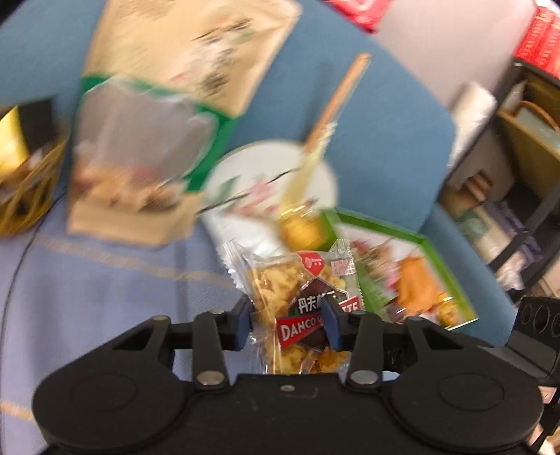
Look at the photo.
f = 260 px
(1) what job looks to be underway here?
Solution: picking up or moving a packaged item
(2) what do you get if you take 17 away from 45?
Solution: taking 17 away from 45 leaves 28.
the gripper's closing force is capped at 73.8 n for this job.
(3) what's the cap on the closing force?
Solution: 73.8 n
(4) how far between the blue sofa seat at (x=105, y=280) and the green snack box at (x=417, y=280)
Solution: About 37.9cm apart.
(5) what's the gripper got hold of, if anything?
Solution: a clear and red snack packet
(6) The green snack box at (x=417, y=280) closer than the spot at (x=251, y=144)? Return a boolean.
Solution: false
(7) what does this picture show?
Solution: a black gripper holds a clear and red snack packet above a blue fabric surface, with a brown and green pouch, a green-edged box and shelves blurred behind it.
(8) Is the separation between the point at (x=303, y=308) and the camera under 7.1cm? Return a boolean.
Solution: false
